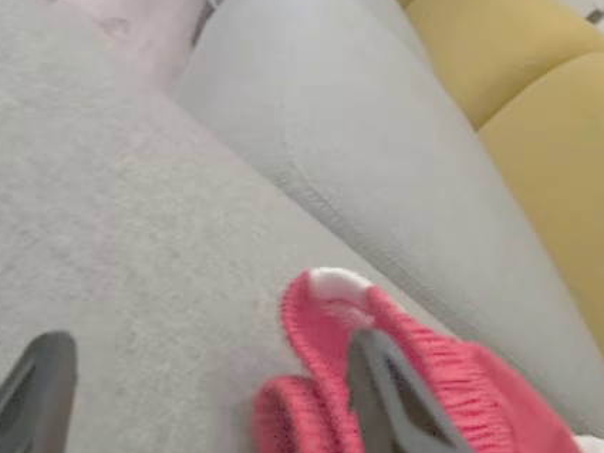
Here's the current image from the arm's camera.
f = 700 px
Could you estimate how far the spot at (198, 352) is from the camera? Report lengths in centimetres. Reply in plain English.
Along the camera's viewing axis, the spot at (198, 352) is 20.6 centimetres out.

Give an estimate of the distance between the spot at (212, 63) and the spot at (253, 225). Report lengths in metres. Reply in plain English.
The estimated distance from the spot at (253, 225) to the spot at (212, 63) is 0.692 metres.

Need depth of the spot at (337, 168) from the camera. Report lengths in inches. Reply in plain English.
Measured from the camera, the spot at (337, 168) is 24.1 inches away.

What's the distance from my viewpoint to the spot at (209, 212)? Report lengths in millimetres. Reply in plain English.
The camera sees the spot at (209, 212) at a depth of 284 millimetres.

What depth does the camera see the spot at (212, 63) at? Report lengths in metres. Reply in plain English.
The spot at (212, 63) is at a depth of 0.957 metres.

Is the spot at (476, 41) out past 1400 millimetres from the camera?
Yes

